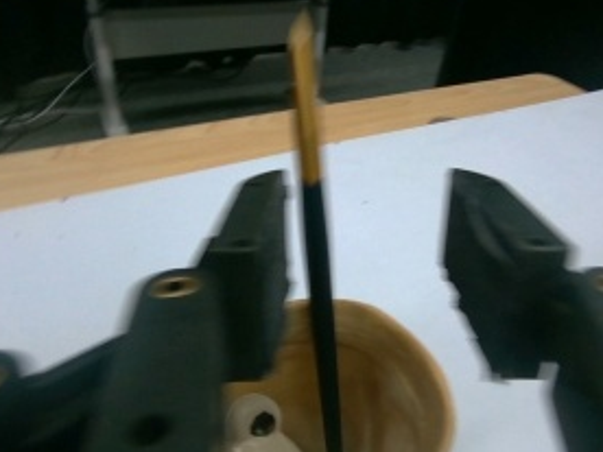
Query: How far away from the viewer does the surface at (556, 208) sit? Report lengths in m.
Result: 0.337 m.
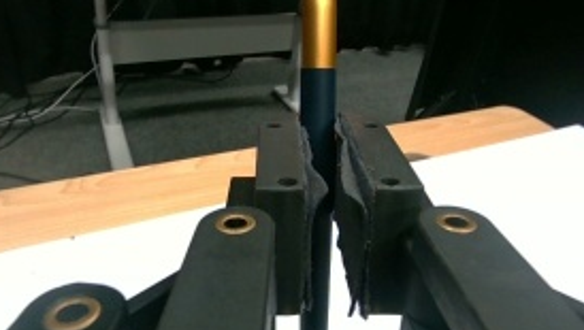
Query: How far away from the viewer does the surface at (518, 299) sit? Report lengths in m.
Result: 0.057 m.
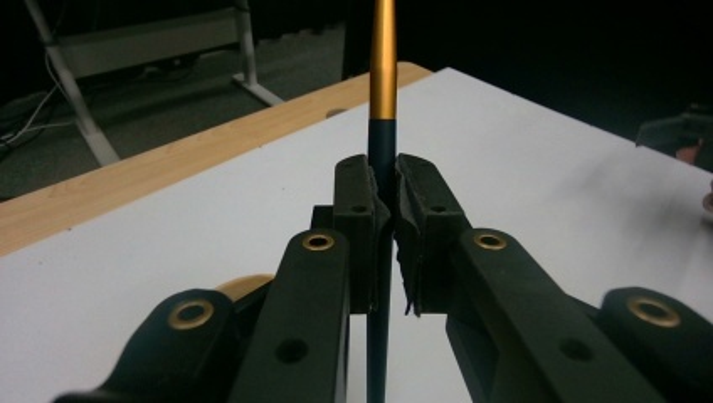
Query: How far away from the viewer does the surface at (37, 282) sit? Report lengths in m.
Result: 0.272 m.
